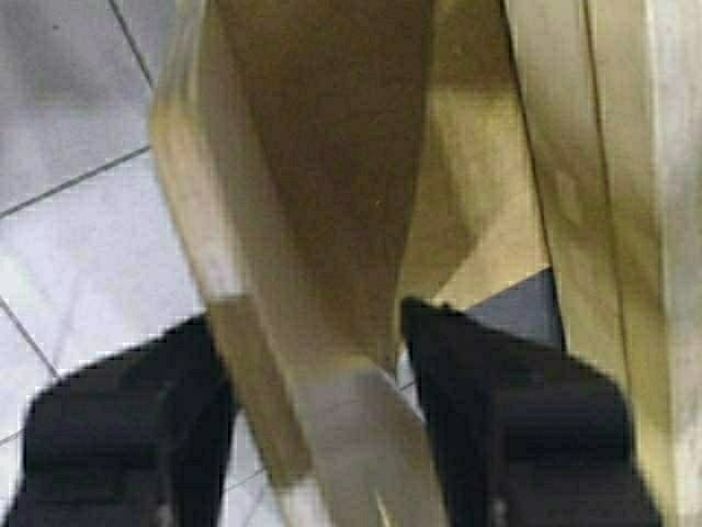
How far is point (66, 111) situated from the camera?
30.30 inches

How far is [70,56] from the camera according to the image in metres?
0.748

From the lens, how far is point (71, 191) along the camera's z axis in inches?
32.62

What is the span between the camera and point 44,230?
2.752 feet
